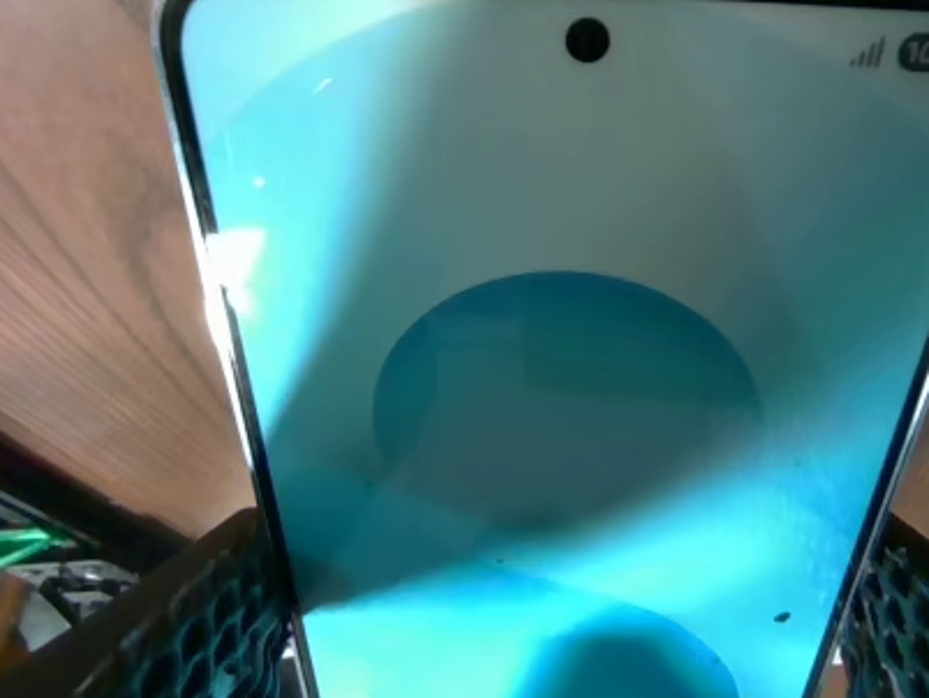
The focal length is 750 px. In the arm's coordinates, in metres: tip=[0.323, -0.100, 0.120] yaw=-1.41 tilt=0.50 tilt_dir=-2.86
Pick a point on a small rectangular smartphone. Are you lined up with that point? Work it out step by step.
Small rectangular smartphone: at (590, 195)
Spot straight below the gripper: (545, 558)
Gap right in the picture: about 0.005 m
Gap up in the picture: about 0.048 m
Picture right, in the arm's axes = (cos(yaw), sin(yaw)) = (cos(-1.41), sin(-1.41)) = (0.160, -0.987)
Picture up, in the arm's axes = (-sin(yaw), cos(yaw)) = (0.987, 0.160)
Move = gap right * picture right + gap up * picture up = 0.005 * (0.160, -0.987) + 0.048 * (0.987, 0.160) = (0.048, 0.003) m
Target = tip + move = (0.323, -0.100) + (0.048, 0.003) = (0.371, -0.097) m
Length of the move = sqrt(0.048^2 + 0.003^2) = 0.048 m
Lined up (within 0.02 m)? 0.048 >= 0.02, so no
